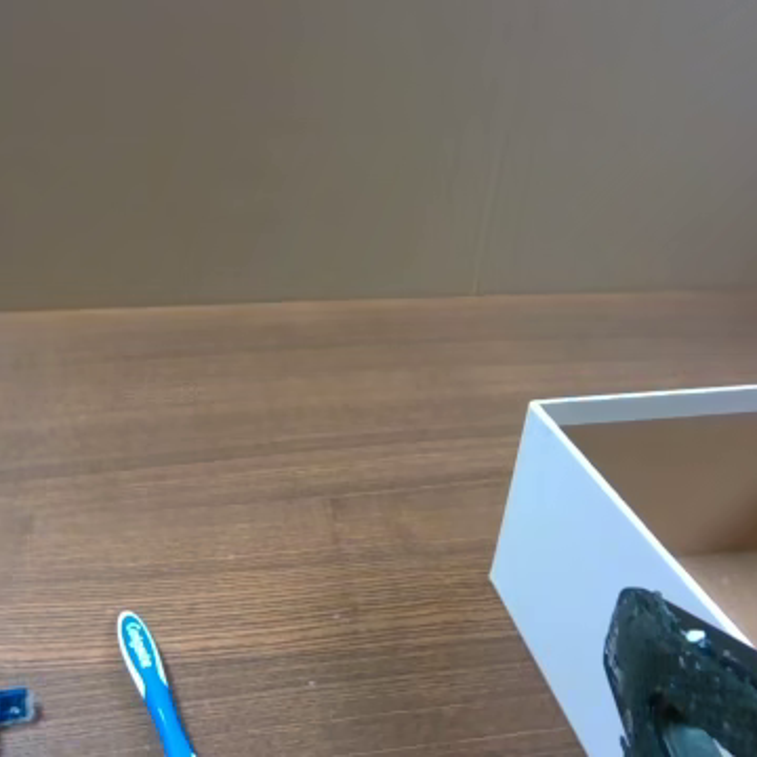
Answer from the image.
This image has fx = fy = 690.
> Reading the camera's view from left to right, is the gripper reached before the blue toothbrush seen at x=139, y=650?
no
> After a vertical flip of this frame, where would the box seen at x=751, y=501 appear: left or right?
right
